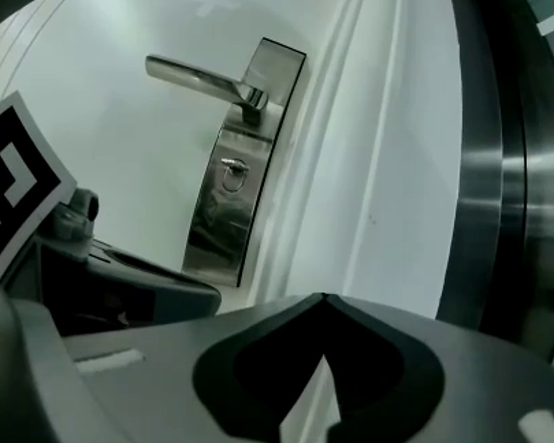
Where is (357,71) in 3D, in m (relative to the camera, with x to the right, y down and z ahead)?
(0.094, -0.191, 0.207)

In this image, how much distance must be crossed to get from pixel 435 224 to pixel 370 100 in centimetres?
19.5

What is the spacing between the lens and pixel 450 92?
230 millimetres

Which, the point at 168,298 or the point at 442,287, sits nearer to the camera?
the point at 168,298

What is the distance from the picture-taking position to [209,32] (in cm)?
22.6

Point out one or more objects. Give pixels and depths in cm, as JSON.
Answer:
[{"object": "key", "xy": [230, 172], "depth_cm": 23.5}]

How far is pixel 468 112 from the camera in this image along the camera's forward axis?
0.764ft

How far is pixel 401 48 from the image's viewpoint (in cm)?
20.5

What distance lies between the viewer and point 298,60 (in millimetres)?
237

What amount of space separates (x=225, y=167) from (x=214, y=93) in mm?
80

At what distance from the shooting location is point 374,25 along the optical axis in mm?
200

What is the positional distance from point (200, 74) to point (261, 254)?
193 mm

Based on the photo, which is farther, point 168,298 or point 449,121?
point 449,121

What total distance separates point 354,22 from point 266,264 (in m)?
0.358

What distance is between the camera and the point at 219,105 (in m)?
0.240

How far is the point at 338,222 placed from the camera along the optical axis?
21.3 centimetres

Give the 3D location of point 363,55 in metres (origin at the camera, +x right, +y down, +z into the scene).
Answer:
(0.103, -0.221, 0.204)
